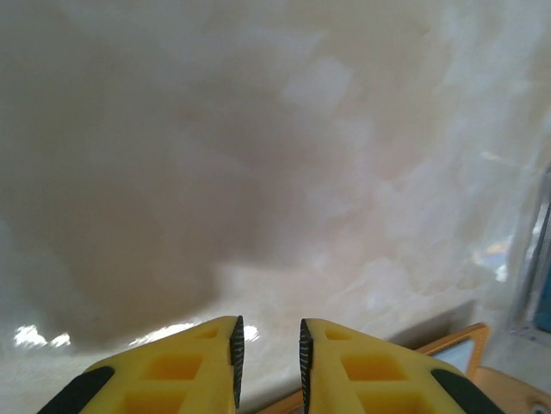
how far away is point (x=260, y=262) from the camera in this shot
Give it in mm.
104 mm

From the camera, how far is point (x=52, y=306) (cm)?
8.0 cm

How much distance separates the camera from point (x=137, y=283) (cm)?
8.8 cm

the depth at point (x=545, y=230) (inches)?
7.1 in

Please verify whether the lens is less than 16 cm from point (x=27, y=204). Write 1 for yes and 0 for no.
1

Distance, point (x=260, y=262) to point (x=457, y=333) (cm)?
11.6 cm

